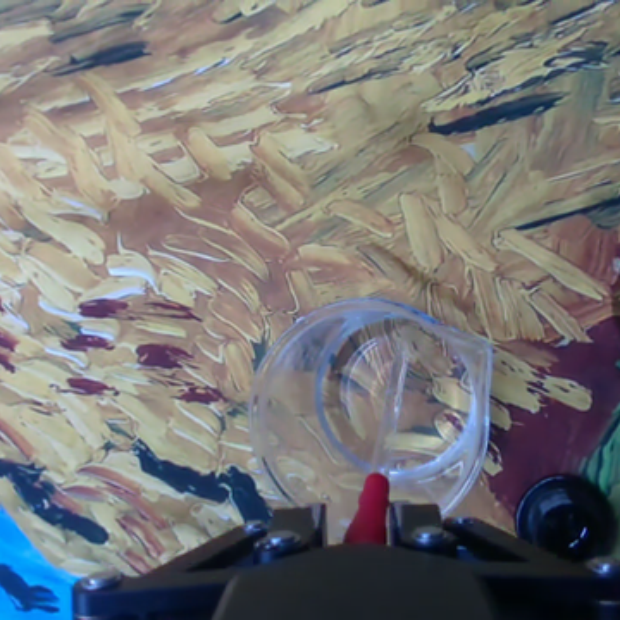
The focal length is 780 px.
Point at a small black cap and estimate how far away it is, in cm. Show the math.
Pixel: (564, 514)
Endpoints: (523, 494), (613, 537)
Span in pixels = sqrt((613 - 523)**2 + (537 - 494)**2) = 100 px
Actual span ~ 4.4 cm
Distance = focal length * actual span / span in pixels = 780 * 4.4 / 100 = 34.3 cm
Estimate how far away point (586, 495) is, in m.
0.353
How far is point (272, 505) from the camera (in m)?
0.383
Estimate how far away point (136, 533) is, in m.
0.393
